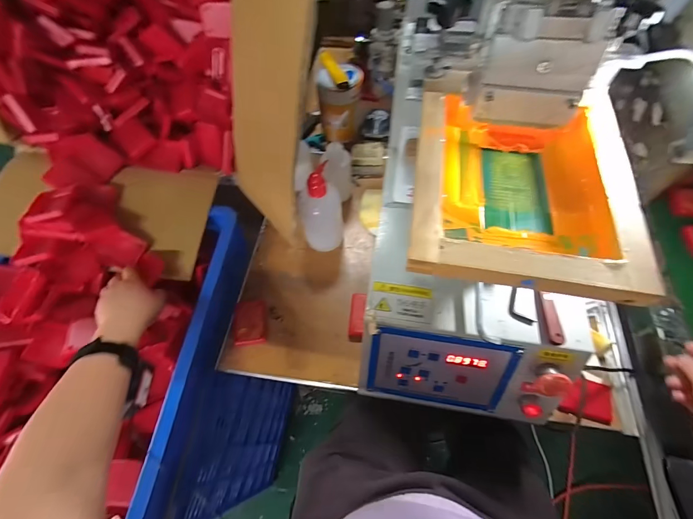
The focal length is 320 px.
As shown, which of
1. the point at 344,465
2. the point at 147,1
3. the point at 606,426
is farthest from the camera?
the point at 147,1

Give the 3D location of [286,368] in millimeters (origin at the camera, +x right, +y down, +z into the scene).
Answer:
(-104, 189, 560)

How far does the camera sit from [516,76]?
330 millimetres

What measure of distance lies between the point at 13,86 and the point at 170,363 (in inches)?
22.18

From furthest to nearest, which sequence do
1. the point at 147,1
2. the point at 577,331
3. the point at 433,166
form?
the point at 147,1 → the point at 577,331 → the point at 433,166

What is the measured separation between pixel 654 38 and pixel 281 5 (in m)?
0.619

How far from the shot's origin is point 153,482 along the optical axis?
414mm

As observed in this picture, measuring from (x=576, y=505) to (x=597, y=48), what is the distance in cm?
129.9

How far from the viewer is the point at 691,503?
0.337 m

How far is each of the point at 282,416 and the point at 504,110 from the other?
1030 millimetres

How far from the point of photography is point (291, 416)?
113.2cm

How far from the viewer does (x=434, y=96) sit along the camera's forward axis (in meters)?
0.375

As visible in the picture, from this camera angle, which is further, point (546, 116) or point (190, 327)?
point (190, 327)

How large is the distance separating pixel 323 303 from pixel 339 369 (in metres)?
0.127

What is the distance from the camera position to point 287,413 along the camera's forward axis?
1.102 m

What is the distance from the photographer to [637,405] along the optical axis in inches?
20.56

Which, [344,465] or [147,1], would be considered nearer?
[344,465]

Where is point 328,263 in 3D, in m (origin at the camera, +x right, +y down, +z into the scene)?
(-0.036, 0.009, 0.666)

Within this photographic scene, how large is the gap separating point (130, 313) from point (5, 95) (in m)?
0.493

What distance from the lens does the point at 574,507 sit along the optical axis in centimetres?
101.6

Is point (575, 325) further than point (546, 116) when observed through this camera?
Yes

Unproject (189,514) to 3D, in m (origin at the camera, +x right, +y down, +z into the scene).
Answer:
(-0.264, 0.431, 0.547)

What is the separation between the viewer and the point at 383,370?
1.521ft
